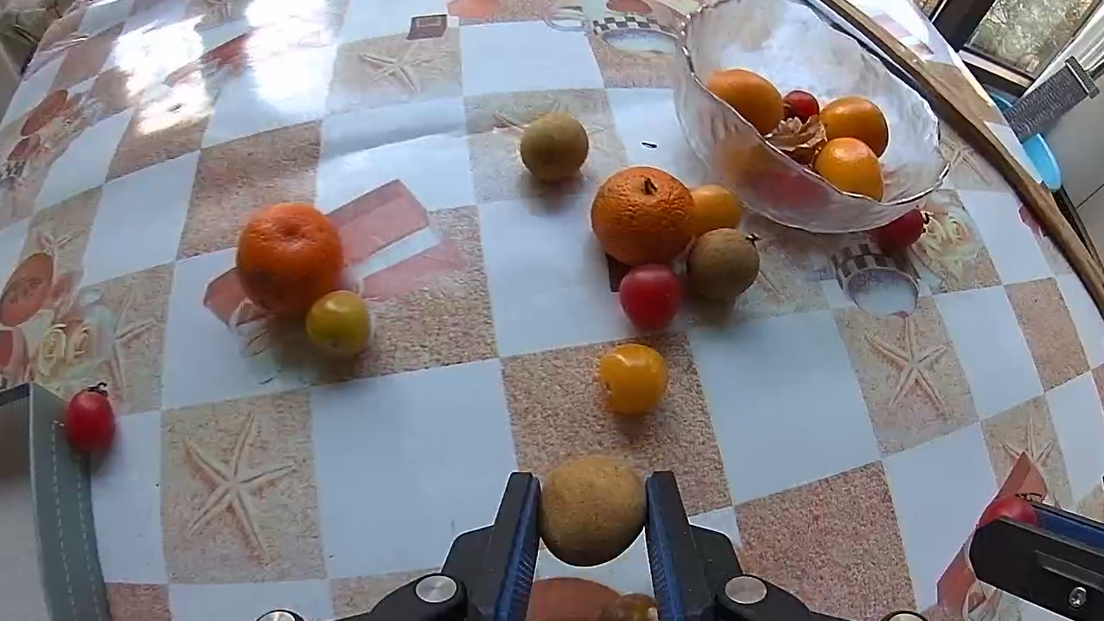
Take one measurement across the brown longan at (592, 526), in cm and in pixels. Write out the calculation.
Real size ≈ 2.5 cm
Edges: (592, 454), (592, 566)
Size in the image = 566 − 454 = 112 px
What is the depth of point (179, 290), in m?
0.165
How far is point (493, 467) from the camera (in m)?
0.161
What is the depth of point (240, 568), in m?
0.134
